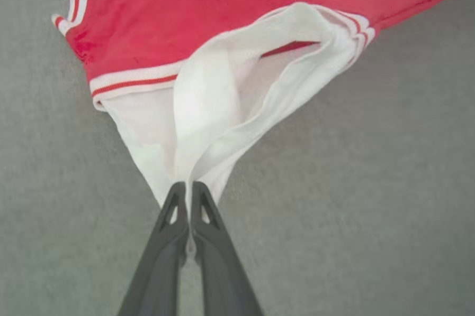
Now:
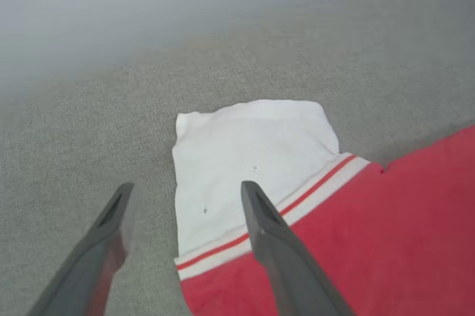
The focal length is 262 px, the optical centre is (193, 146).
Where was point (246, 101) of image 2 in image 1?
out of view
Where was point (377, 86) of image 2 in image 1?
out of view
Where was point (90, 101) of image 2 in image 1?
out of view
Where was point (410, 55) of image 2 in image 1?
out of view
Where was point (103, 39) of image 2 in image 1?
out of view
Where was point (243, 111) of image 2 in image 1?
out of view
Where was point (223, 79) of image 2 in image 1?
out of view
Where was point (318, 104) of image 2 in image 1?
out of view
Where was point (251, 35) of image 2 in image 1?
out of view
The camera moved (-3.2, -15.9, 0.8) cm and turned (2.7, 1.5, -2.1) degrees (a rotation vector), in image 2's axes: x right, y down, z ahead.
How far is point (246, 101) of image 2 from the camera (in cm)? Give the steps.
Same point in image 1: out of view, so can't triangulate
Estimated depth ≈ 25.2 cm
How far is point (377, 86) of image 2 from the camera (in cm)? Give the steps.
Same point in image 1: out of view, so can't triangulate
Estimated depth ≈ 26.1 cm
